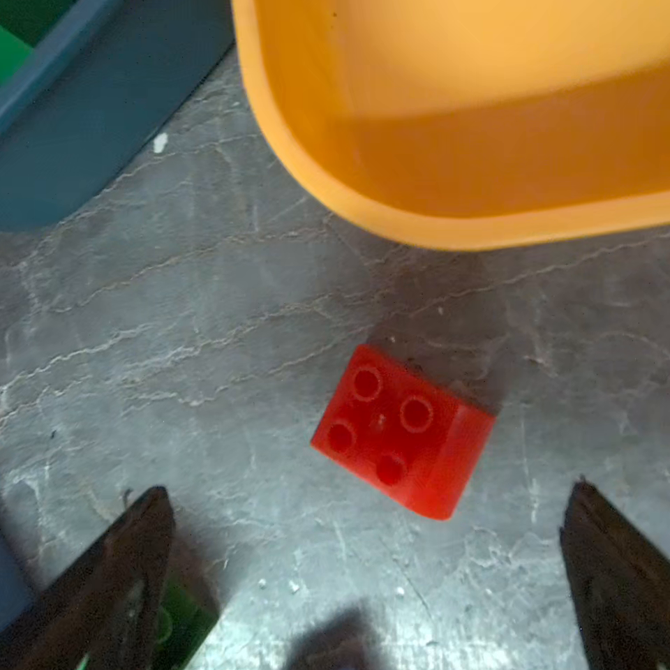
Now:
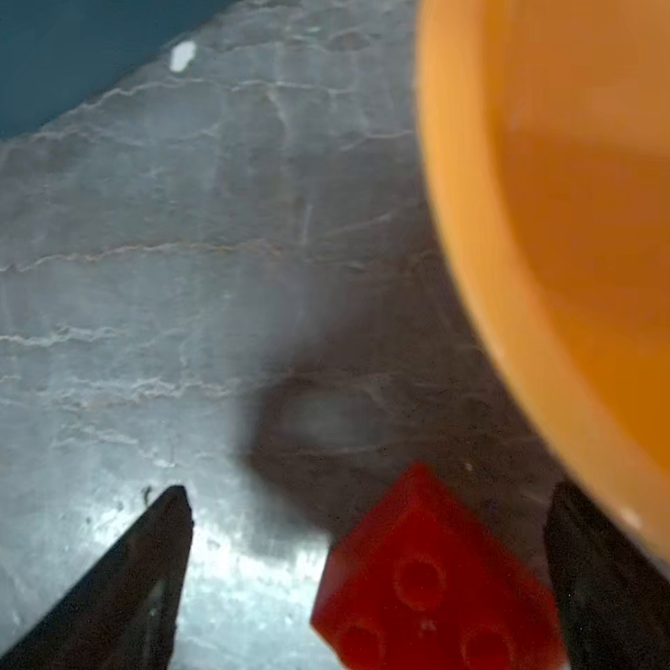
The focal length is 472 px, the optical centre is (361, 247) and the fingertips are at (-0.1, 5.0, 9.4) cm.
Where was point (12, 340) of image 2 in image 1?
[83, 352]
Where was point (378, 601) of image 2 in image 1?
[345, 406]
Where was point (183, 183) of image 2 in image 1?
[175, 218]
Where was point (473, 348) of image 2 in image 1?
[375, 262]
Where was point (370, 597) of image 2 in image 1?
[340, 406]
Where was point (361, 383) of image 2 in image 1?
[312, 307]
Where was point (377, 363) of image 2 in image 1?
[319, 291]
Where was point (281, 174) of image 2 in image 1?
[234, 193]
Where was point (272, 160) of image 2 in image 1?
[227, 186]
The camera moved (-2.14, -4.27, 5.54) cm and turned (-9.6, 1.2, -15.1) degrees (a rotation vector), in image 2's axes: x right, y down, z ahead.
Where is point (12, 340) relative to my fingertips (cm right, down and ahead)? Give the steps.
Same point in image 1: (83, 352)
Lens distortion: small
With the camera's turn undone = (83, 352) rotated by (9.6, -1.2, 15.1) degrees = (65, 196)
Shift in y = 196 − 340 = -144 px
Pixels from centre = 196 − 247 = -51 px
Depth = (focal length × move down − pixels from centre × move ahead) ÷ shift = (472 × (-4.27) − (-51) × 5.54) ÷ (-144) = (-2015.44 − (-282.54)) ÷ (-144) = -1732.9 ÷ (-144) = 12.0 cm
Right of the camera ≈ -8.9 cm
Down from the camera ≈ 2.2 cm
Offset = (right, down, depth) − fingertips = (-8.9, 2.2, 12.0) − (-0.1, 5.0, 9.4) = (-8.8, -2.8, 2.6) cm
Is that point where the fingertips would close? no
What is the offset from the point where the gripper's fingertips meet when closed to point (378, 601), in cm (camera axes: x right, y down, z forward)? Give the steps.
Same point in image 1: (345, 406)
Lens distortion: small
With the camera's turn undone = (345, 406) rotated by (9.6, -1.2, 15.1) degrees = (307, 313)
Shift in y = 313 − 601 = -288 px
Pixels from centre = 313 − 247 = 66 px
Depth = (focal length × move down − pixels from centre × move ahead) ÷ shift = (472 × (-4.27) − 66 × 5.54) ÷ (-288) = (-2015.44 − 365.64) ÷ (-288) = -2381.08 ÷ (-288) = 8.3 cm
Right of the camera ≈ 0.3 cm
Down from the camera ≈ 5.8 cm
Offset = (right, down, depth) − fingertips = (0.3, 5.8, 8.3) − (-0.1, 5.0, 9.4) = (0.4, 0.8, -1.1) cm
Is that point where the fingertips would close? yes
